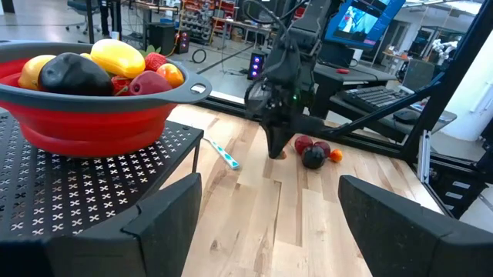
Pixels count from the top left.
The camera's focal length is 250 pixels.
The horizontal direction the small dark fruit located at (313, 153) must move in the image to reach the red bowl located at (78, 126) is left.
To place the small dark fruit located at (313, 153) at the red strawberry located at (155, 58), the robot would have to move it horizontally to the left in the image.
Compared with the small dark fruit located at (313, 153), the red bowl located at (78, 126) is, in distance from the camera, closer.
